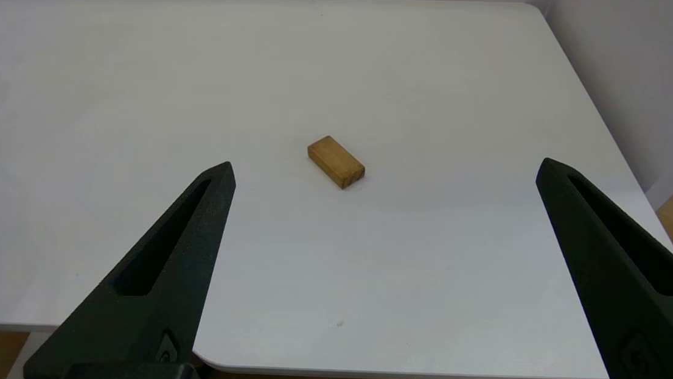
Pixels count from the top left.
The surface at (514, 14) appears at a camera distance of 64.2 centimetres.
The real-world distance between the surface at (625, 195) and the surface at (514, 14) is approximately 39.5 centimetres.
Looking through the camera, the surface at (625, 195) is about 38.1 centimetres away.
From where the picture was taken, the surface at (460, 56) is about 55.5 centimetres away.
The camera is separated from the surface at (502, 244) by 34.7 centimetres.
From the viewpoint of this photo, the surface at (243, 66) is 54.3 centimetres away.
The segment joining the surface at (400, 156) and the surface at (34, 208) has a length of 36.6 centimetres.
